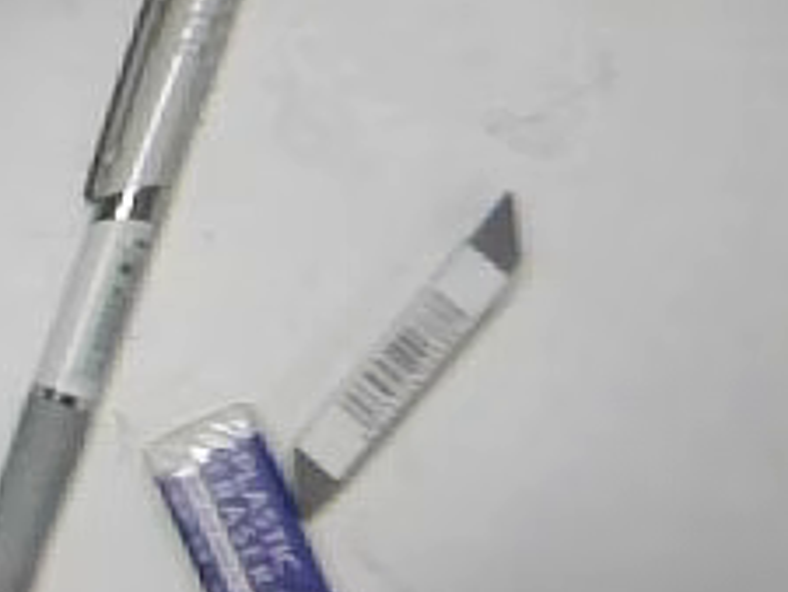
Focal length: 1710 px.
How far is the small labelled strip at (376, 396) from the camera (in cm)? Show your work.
Actual size ~ 6.0 cm
Opposite edges: (294, 494), (521, 227)
Apparent size = sqrt((521 - 294)**2 + (494 - 227)**2) = 350 px
Depth = focal length * actual size / apparent size = 1710 * 6.0 / 350 = 29.3 cm
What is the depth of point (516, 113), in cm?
29.5
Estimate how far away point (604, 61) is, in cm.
29.4
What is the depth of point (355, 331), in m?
0.297
